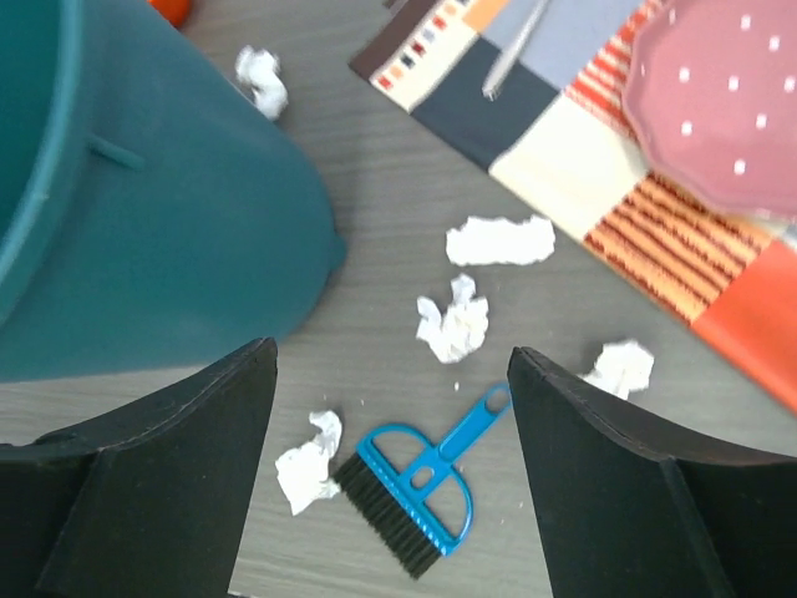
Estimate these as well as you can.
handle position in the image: x=466, y=431
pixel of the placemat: x=567, y=165
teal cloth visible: No.
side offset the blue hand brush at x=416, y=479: Right by 1.5 centimetres.
